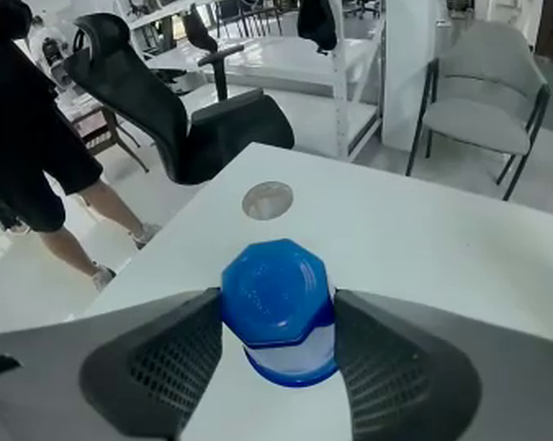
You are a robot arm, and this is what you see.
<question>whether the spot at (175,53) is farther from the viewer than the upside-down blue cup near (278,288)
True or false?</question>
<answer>true</answer>
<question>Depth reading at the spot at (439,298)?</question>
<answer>17.1 centimeters</answer>
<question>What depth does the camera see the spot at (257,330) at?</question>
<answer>11.1 centimeters</answer>
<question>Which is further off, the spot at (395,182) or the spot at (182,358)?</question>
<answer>the spot at (395,182)</answer>
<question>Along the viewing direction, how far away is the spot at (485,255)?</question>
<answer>17.8 centimeters</answer>
